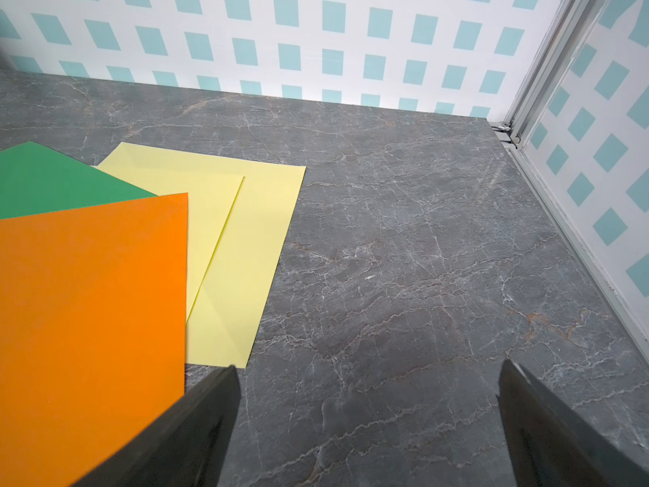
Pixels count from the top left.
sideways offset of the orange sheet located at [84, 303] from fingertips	18.3 cm left.
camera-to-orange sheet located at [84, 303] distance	17.7 cm.
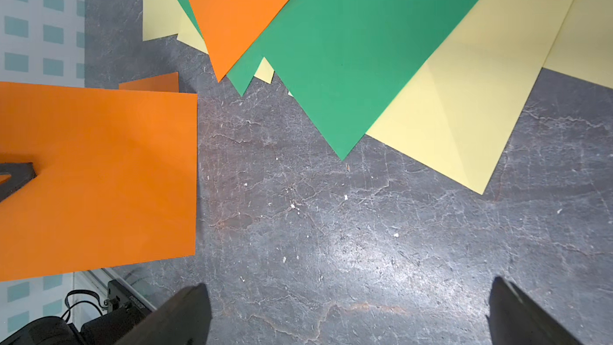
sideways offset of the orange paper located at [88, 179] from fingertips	29.3 cm left.
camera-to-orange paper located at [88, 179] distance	33.5 cm.
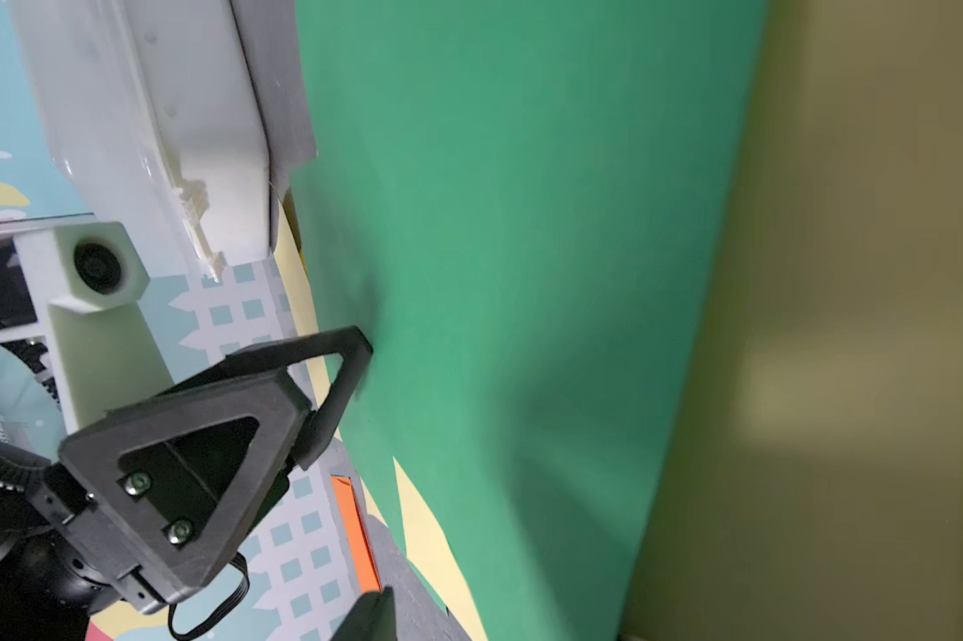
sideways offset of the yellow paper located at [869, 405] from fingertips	3.8 cm right.
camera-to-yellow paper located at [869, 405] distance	4.2 cm.
